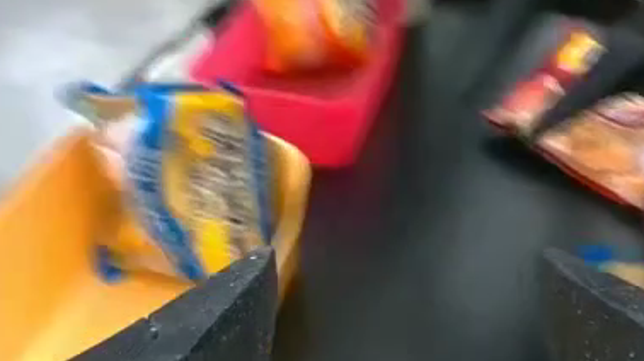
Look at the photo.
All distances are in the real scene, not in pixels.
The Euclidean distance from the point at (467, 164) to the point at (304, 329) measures 17.6 centimeters.
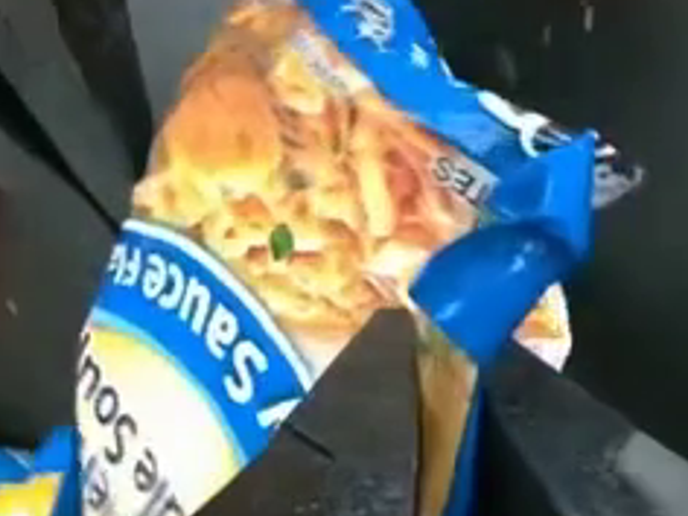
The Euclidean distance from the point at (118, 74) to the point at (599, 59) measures 8.6 centimeters.
